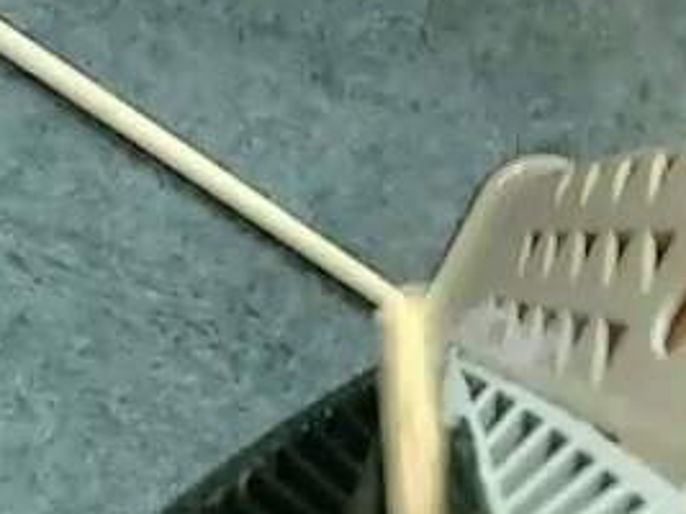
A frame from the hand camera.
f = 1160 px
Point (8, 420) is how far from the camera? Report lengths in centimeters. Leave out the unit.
26

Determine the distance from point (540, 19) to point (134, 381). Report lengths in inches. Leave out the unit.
5

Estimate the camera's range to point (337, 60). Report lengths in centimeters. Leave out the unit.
27

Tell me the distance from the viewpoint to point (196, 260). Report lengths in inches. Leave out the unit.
11

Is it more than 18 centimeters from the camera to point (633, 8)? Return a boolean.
True

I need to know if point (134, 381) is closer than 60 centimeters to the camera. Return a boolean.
True

